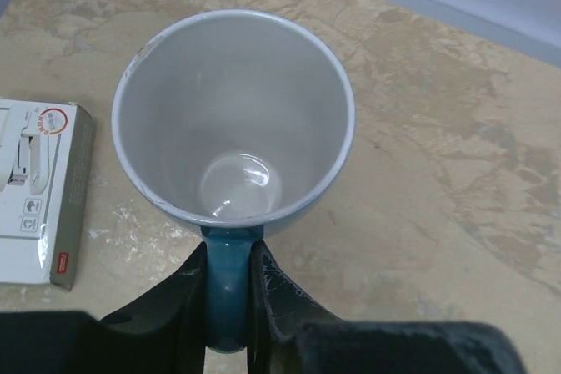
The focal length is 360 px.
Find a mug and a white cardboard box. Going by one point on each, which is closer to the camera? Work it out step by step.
Mug: at (227, 173), depth: about 16.0 cm
White cardboard box: at (22, 229), depth: about 20.6 cm
Depths: 16.0 < 20.6
Answer: mug
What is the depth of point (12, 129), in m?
0.22
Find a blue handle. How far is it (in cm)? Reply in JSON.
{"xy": [227, 248], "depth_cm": 11.7}
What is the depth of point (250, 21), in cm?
11.7
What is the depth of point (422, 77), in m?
0.28
